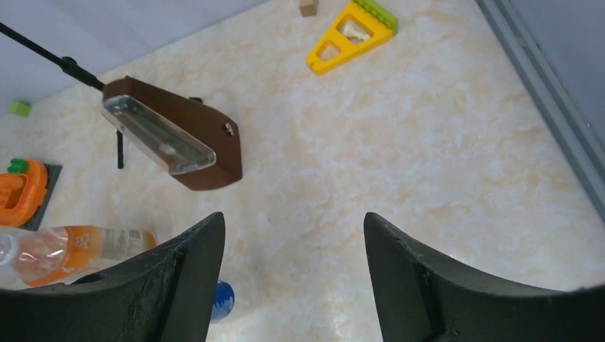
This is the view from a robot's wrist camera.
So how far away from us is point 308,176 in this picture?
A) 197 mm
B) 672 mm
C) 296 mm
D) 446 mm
D
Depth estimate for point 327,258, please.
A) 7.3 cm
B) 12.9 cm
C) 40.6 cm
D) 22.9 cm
C
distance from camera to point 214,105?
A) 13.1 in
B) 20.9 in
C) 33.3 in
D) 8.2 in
B
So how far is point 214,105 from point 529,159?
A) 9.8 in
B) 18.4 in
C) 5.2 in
B
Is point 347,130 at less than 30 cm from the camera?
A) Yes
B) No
B
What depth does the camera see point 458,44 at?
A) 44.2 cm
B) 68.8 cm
A
